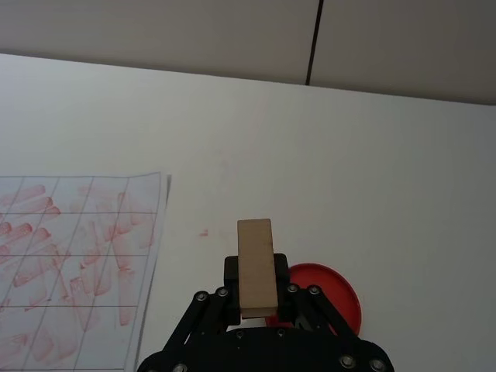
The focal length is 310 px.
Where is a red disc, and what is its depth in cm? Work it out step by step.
Location: (305, 274)
Endpoints: (298, 264), (360, 314)
Size in pixels = √((360 - 298)² + (314 - 264)²) = 80 px
Actual size ≈ 5.5 cm
Depth = focal length × actual size / size in pixels = 310 × 5.5 / 80 = 21.3 cm
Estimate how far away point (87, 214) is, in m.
0.27
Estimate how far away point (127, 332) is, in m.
0.22
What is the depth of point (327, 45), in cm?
32.0
